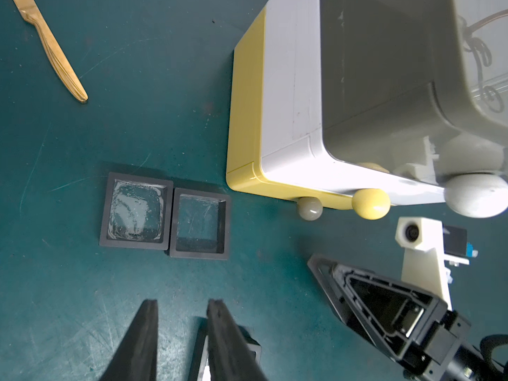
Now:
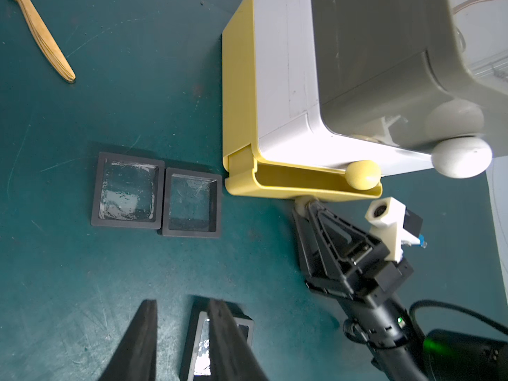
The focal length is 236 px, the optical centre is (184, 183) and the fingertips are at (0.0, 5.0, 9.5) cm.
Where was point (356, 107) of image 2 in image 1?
[359, 135]
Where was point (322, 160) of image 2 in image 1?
[326, 184]
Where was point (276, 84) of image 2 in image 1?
[282, 105]
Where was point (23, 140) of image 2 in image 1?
[36, 160]
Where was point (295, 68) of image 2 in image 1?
[300, 90]
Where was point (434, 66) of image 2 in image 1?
[441, 100]
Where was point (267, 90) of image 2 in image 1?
[273, 110]
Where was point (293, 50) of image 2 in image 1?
[300, 72]
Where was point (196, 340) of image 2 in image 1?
[201, 364]
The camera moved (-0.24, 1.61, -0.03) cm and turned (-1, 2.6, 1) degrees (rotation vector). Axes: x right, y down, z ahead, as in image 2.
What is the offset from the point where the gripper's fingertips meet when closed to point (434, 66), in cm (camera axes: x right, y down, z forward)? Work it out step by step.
Match in image 1: (441, 100)
Lens distortion: small, but non-square pixels can throw off triangulation
Estimated depth: about 10.8 cm
Right of the camera: about 11.5 cm
Down from the camera: about -5.0 cm
From the fingertips = (right, down, depth) - fingertips = (11.5, -5.0, 10.8) - (0.0, 5.0, 9.5) = (11.5, -10.0, 1.3) cm
Would closing now pinch that exact spot? no
